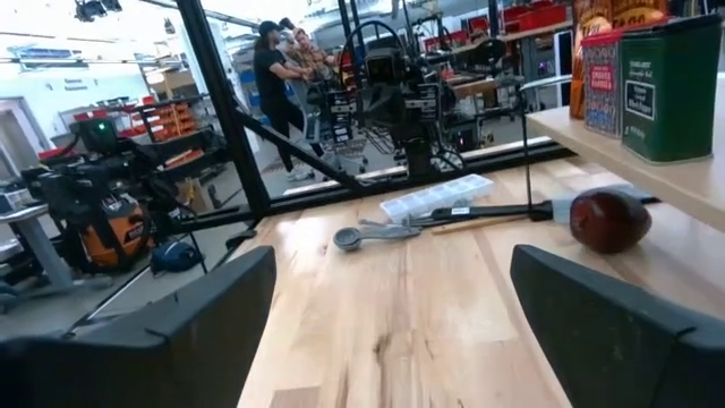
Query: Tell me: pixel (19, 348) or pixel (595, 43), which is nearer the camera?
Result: pixel (19, 348)
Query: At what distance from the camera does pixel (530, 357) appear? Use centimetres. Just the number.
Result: 29.7
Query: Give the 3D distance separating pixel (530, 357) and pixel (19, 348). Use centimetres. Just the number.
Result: 33.2
